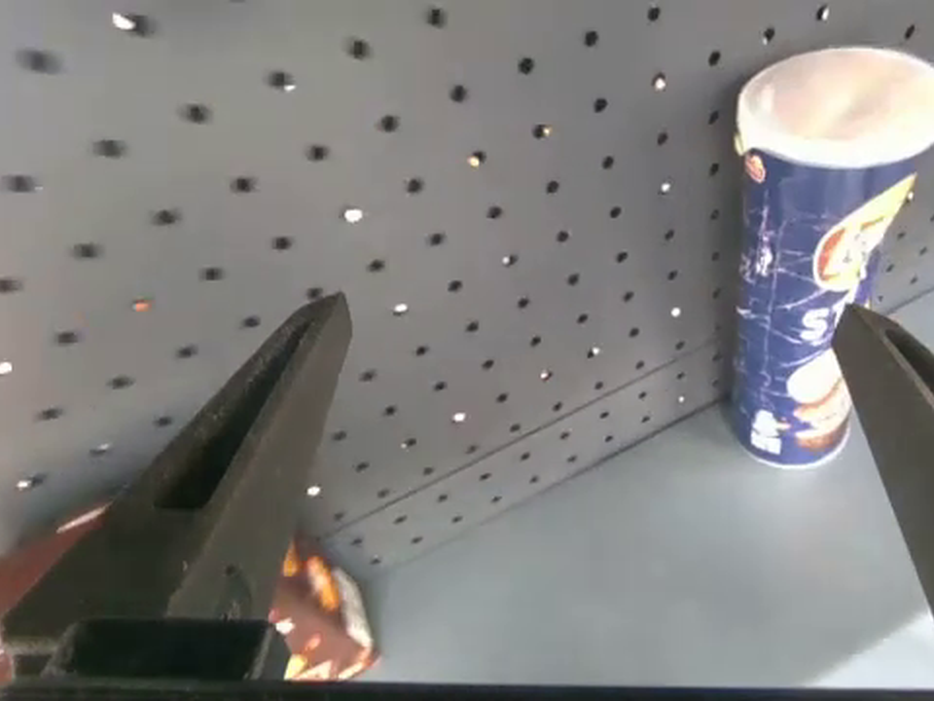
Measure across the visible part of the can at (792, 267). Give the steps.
Real size ~ 20.0 cm
Edge pixels: (737, 439), (863, 48)
Size in pixels = sqrt((863 - 737)**2 + (439 - 48)**2) = 411 px
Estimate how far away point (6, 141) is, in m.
0.158
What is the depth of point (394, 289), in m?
0.237
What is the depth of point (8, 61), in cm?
14.9
